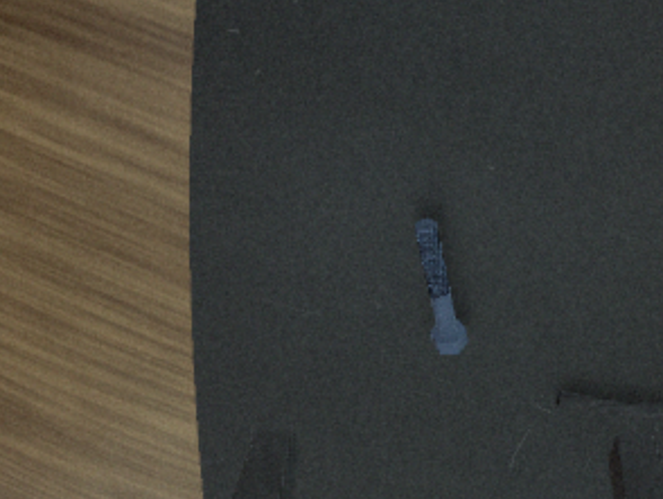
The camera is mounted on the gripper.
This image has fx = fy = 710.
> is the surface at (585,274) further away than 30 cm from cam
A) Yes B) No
B
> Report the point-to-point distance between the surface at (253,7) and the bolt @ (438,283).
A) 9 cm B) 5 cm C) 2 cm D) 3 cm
A
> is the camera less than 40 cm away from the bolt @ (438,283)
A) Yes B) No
A
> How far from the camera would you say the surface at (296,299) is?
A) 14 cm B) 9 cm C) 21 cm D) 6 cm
C
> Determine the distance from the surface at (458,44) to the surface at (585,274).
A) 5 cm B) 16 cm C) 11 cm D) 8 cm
D
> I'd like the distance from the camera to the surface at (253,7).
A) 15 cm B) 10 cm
A
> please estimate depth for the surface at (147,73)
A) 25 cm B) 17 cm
B
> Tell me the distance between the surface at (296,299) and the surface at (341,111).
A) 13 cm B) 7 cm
B
